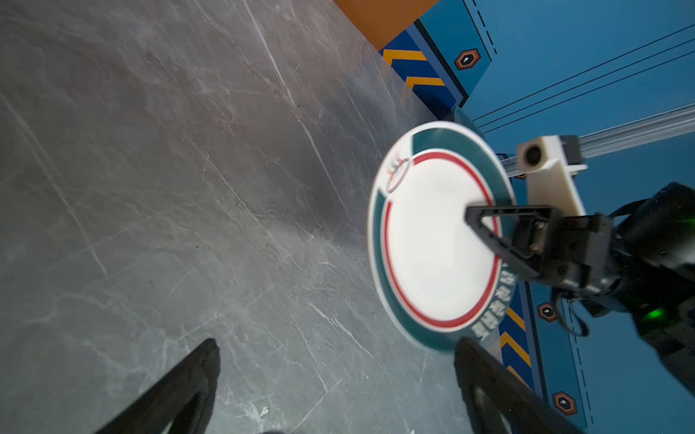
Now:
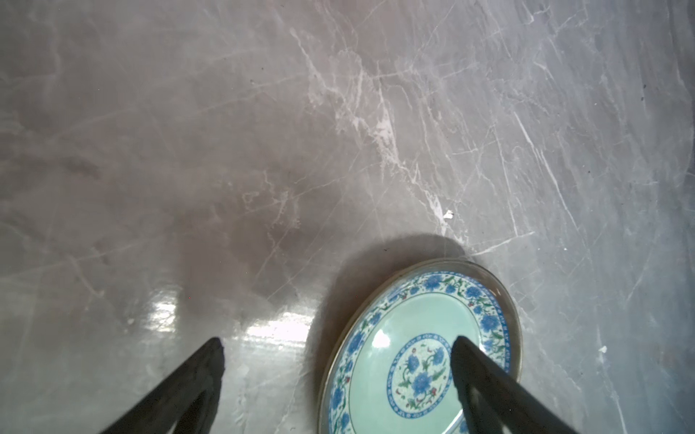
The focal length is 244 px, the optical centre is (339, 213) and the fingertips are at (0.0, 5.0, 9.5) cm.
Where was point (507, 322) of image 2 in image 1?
out of view
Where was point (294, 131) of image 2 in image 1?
out of view
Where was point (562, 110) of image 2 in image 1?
[345, 283]
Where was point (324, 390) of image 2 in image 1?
out of view
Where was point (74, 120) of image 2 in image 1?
out of view
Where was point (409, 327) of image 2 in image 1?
out of view
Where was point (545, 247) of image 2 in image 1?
[351, 386]
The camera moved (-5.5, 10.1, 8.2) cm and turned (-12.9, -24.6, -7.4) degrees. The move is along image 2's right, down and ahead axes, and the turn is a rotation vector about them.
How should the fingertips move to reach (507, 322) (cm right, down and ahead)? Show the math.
Same point in image 1: out of view, so can't triangulate
Depth ≈ 17.0 cm
Right of the camera ≈ 11.7 cm
Down from the camera ≈ 7.2 cm
From the fingertips = (right, down, depth) − fingertips = (11.7, 7.2, 17.0) − (0.0, 5.0, 9.5) = (11.7, 2.2, 7.5) cm
If I closed now, would that point be between the fingertips? no
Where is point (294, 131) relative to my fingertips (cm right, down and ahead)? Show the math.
Same point in image 1: out of view, so can't triangulate
Depth ≈ 12.4 cm
Right of the camera ≈ -2.3 cm
Down from the camera ≈ -3.9 cm
From the fingertips = (right, down, depth) − fingertips = (-2.3, -3.9, 12.4) − (0.0, 5.0, 9.5) = (-2.3, -8.9, 2.9) cm
If I closed now, would that point be between the fingertips? no
